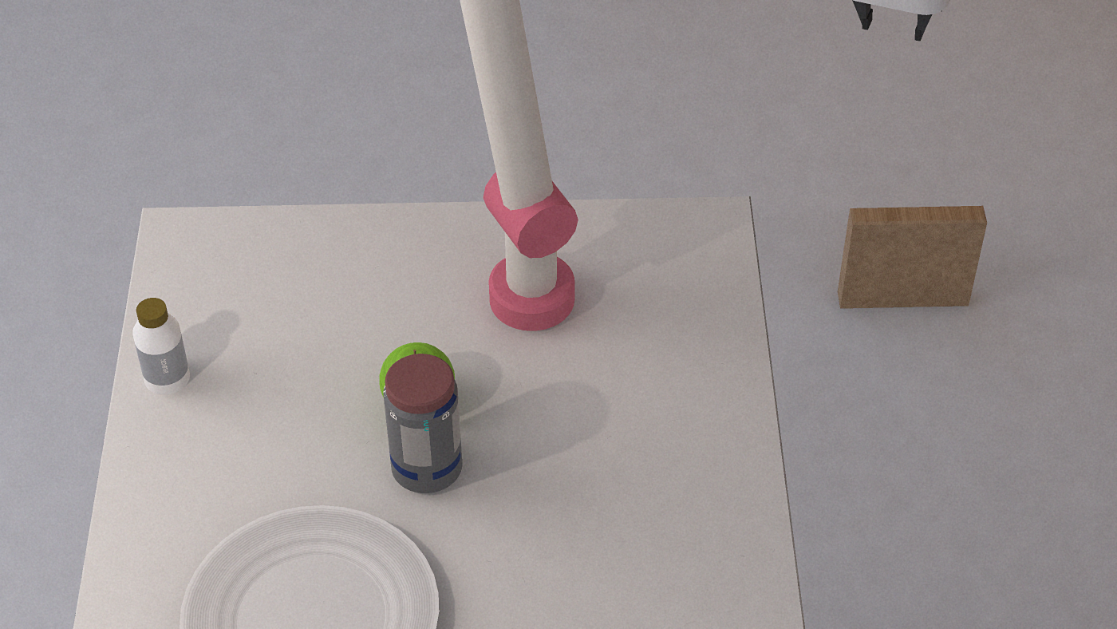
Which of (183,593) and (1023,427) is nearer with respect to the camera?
(183,593)

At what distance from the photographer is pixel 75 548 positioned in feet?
9.905

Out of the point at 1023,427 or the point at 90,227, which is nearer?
the point at 1023,427

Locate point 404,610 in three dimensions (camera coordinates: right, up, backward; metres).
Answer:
(-0.144, -0.277, -1.855)

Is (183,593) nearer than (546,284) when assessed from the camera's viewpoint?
Yes

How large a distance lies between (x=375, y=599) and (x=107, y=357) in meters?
1.531

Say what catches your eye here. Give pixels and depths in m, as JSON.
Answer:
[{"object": "jar", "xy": [423, 423], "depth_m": 1.870}]

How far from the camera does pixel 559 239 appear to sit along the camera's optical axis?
6.632 feet

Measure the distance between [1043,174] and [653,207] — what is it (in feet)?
5.071

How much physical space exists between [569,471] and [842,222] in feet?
5.295

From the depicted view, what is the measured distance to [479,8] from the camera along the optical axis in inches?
69.84

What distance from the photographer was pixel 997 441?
3.153 meters

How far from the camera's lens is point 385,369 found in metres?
1.990

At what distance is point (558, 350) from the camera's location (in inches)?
82.02

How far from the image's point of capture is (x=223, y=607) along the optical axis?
186.0 centimetres

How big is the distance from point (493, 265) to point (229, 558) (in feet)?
1.527

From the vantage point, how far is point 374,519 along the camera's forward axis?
1.918 meters

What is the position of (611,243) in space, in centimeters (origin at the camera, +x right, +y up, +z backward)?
(5.9, 7.8, -218.8)
